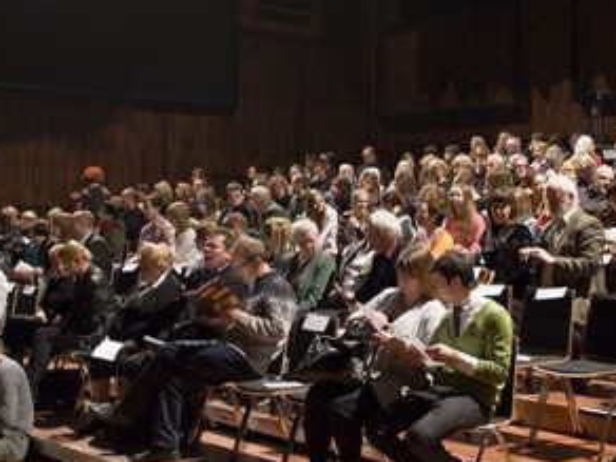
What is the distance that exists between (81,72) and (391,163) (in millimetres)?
4287

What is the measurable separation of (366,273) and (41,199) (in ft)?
27.4

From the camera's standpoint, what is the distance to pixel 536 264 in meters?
5.67

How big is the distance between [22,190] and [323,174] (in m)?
3.85

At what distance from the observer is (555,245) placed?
5592mm

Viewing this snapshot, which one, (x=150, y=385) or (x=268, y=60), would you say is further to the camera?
(x=268, y=60)

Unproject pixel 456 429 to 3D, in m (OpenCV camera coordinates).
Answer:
(0.53, 0.71, 3.97)

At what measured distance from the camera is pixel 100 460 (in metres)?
5.56

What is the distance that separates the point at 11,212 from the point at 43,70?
2232mm

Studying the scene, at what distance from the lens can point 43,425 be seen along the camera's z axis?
658 centimetres

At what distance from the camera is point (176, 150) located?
14503mm

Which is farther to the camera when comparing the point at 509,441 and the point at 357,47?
the point at 357,47

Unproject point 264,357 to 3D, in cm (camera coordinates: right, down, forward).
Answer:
(-20, 61, 543)

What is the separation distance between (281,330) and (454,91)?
397 inches

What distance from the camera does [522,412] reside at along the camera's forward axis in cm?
537

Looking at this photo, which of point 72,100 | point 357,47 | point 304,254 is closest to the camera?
point 304,254

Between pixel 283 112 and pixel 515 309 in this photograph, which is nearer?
pixel 515 309

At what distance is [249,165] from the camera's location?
49.7ft

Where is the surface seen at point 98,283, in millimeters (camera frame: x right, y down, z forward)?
(-1268, 323, 6990)

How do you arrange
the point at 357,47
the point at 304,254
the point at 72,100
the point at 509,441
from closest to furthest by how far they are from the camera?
the point at 509,441, the point at 304,254, the point at 72,100, the point at 357,47

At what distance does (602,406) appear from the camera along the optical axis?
5.22 meters

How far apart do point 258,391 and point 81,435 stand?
1.51 meters

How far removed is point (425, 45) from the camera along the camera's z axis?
15.4 m
